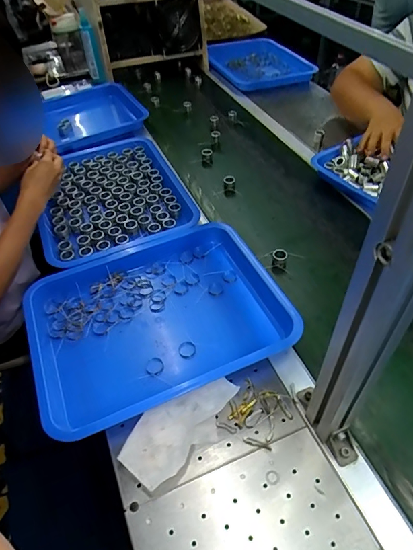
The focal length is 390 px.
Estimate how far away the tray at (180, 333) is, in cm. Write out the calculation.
Edge pixels: (41, 425), (298, 312)
Physical size ≈ 44.0 cm
Apparent size = √((298 - 41)² + (425 - 312)²) = 281 px
Depth = focal length · physical size / apparent size = 390 · 44.0 / 281 = 61.1 cm
